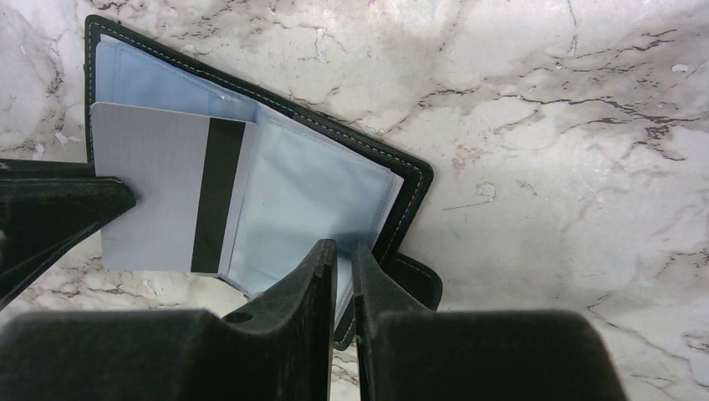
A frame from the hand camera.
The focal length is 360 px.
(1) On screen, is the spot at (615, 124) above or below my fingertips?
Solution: above
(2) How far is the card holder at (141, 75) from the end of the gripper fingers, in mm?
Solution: 112
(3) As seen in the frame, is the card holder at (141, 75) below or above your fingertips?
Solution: above
